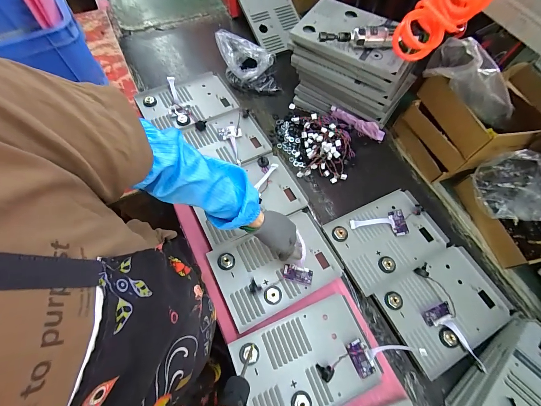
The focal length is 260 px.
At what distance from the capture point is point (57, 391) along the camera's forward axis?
16.4 cm

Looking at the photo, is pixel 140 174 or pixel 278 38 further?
pixel 278 38

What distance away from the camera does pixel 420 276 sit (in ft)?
1.94

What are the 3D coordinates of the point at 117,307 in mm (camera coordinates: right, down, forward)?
(-121, 83, 206)

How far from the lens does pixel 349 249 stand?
61.6 cm

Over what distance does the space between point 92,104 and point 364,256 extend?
57.8 cm

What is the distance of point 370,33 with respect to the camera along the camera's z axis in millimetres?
565

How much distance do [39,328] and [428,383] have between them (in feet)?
2.12

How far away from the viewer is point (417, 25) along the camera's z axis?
0.48 metres

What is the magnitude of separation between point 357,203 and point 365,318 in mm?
273

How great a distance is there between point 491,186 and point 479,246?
14.9 cm

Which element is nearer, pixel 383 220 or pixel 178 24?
pixel 383 220

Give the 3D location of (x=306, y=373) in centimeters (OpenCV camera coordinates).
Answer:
(7.1, 33.1, 50.6)

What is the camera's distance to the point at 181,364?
31.8 cm

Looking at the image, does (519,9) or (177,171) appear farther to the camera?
(519,9)

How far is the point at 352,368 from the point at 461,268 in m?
0.35

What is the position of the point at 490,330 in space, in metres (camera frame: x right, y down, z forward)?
(0.462, 0.267, 0.547)

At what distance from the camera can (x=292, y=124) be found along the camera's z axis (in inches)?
31.15

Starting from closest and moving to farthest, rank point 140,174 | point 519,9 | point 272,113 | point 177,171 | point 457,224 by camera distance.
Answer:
1. point 140,174
2. point 177,171
3. point 519,9
4. point 457,224
5. point 272,113

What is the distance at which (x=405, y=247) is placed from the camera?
24.75 inches

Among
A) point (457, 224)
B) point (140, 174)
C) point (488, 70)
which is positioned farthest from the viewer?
point (457, 224)

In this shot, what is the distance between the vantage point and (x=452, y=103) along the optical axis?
67.9cm

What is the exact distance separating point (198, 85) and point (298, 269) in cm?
65.9
